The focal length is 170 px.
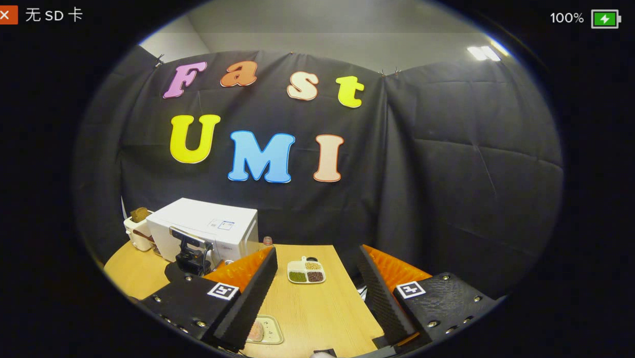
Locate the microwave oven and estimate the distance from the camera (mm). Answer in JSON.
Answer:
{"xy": [207, 226], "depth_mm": 447}

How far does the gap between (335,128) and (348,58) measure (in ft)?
2.213

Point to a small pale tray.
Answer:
(267, 329)

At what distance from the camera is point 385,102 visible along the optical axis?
91.0 cm

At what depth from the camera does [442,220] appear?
57.9 centimetres

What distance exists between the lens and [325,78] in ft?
2.809

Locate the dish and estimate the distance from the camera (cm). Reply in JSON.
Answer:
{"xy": [306, 271], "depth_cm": 59.6}

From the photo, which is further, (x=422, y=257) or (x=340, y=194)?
(x=340, y=194)

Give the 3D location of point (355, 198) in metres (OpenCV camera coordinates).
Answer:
(0.235, 0.133, 0.990)

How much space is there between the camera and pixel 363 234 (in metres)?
1.022

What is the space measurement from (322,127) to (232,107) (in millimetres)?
530

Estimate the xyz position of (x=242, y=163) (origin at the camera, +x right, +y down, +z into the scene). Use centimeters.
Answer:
(-39.3, -9.6, 80.3)

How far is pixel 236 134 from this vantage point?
0.771 metres

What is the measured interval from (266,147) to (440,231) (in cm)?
100.4

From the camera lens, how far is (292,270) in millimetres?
591

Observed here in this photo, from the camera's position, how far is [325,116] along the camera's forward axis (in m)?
0.891

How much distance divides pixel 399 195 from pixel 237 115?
1.001 metres

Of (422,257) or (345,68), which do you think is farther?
(345,68)

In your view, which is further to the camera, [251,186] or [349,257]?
[349,257]

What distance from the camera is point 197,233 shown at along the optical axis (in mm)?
388
